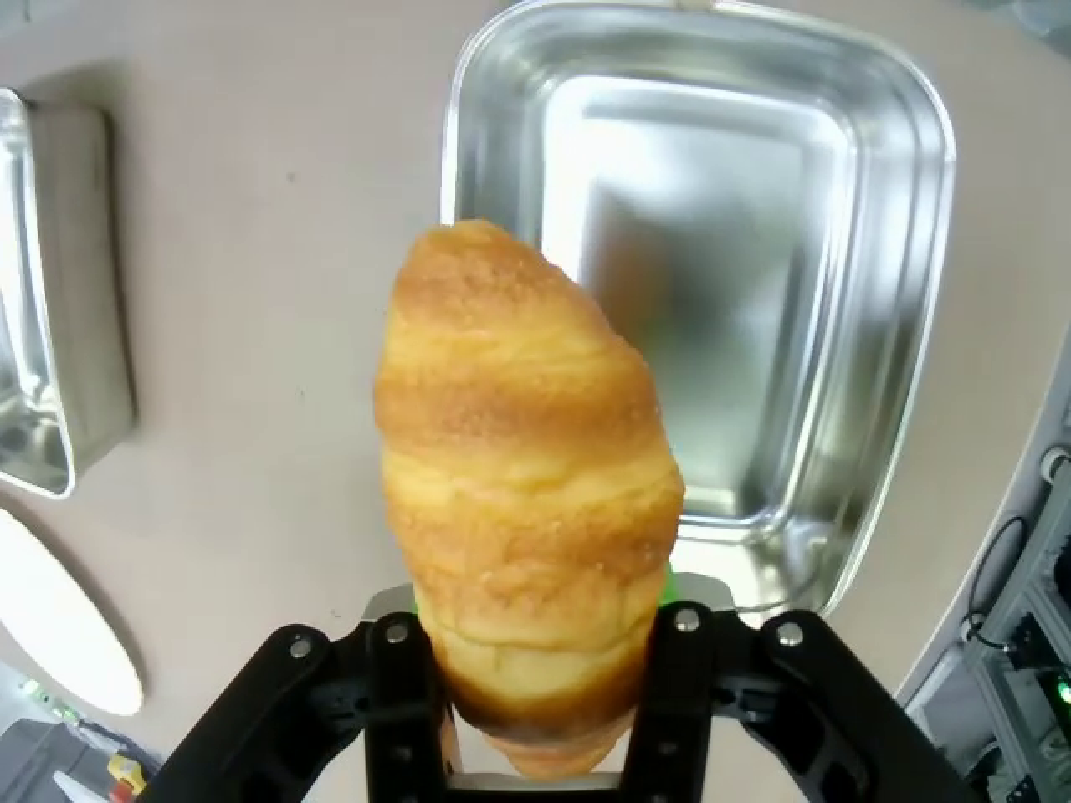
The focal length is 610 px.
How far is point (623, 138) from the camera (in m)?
0.17
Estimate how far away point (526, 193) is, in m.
0.18
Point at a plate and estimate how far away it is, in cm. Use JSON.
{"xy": [59, 626], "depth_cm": 35.0}
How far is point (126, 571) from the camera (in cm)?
31.2
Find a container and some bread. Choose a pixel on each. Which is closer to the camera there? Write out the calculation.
Container: at (869, 250), depth ≈ 16.6 cm
Bread: at (527, 502), depth ≈ 9.0 cm
Depths: 9.0 < 16.6
Closer to the camera: bread
